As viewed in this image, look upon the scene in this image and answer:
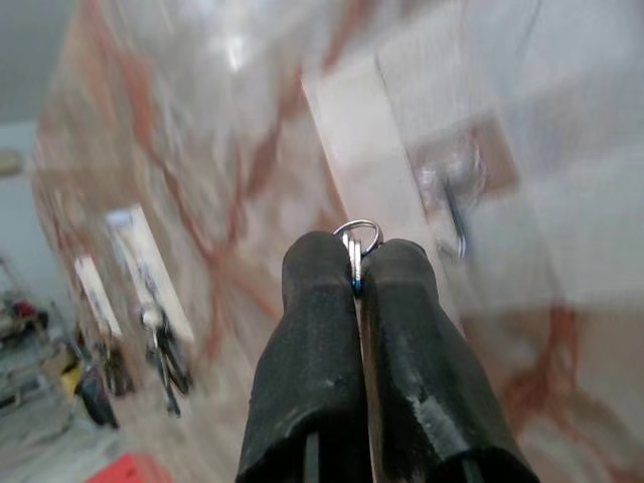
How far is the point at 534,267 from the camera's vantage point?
0.380 ft

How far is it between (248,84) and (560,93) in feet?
0.42

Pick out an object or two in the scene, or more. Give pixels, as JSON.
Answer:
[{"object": "keys", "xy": [356, 243]}]

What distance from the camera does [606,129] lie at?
0.10 meters

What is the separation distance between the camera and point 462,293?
0.14 metres

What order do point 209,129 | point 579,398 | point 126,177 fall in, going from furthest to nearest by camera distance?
point 126,177
point 209,129
point 579,398

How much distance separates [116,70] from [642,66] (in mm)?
301

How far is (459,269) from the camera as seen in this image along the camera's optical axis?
133 mm

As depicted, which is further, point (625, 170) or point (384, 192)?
point (384, 192)

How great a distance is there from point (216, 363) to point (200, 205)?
0.414 ft

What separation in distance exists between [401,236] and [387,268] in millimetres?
53

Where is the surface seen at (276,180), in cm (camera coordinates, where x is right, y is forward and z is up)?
(-2.2, 18.8, 2.8)

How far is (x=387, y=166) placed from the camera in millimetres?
141

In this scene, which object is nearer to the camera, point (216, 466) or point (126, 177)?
point (126, 177)

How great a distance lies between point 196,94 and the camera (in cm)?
21.5

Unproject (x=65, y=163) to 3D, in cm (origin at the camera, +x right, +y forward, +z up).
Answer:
(-28.6, 44.9, 8.6)

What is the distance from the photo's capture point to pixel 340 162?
0.514 ft

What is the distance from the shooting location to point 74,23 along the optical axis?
0.31 m
